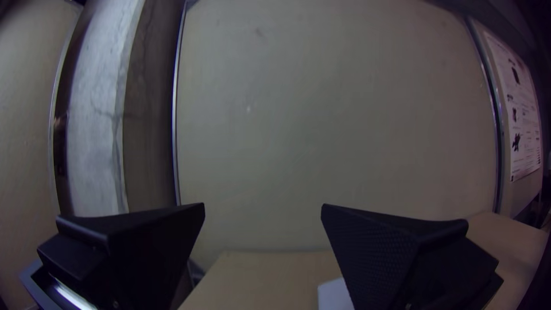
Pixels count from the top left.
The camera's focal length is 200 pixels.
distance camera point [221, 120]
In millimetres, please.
640 mm

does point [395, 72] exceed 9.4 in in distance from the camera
Yep

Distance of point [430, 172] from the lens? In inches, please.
20.6 in

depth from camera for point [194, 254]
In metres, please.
0.671 m

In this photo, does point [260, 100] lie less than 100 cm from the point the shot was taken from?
Yep

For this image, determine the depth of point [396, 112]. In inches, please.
21.6 in

